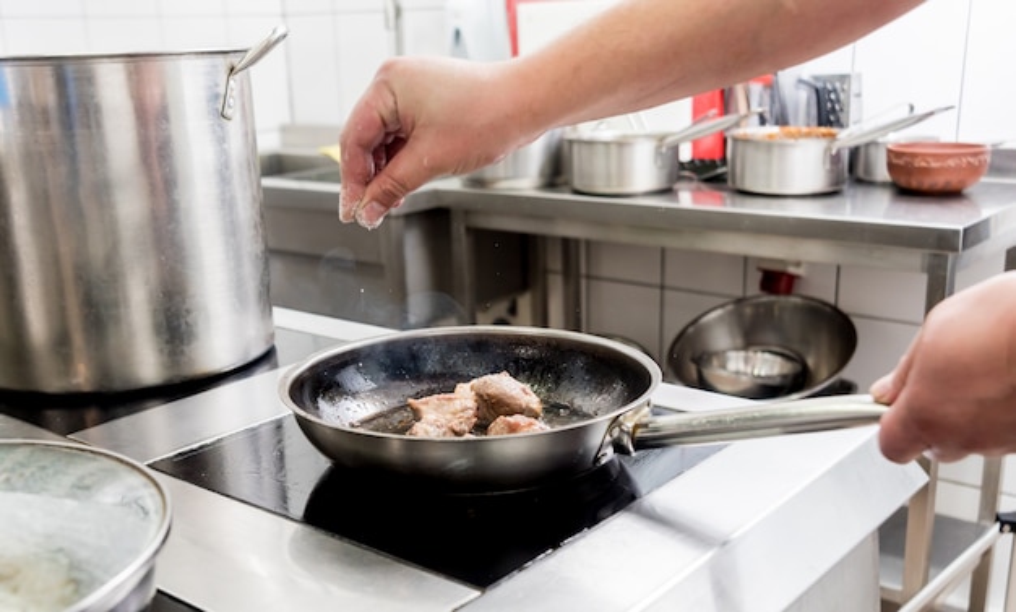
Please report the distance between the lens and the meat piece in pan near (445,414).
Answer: The depth is 1.17 meters.
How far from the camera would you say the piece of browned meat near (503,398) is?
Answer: 1.19 meters from the camera.
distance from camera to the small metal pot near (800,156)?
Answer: Looks like 2.21 meters.
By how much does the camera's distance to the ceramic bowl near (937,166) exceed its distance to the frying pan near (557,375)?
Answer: Roughly 0.85 meters farther from the camera.
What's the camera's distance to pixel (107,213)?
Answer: It's roughly 1.29 meters from the lens.
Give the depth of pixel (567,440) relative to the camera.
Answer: Pixel (567,440) sits about 1.07 meters away.
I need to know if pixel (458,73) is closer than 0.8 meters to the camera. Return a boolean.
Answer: false
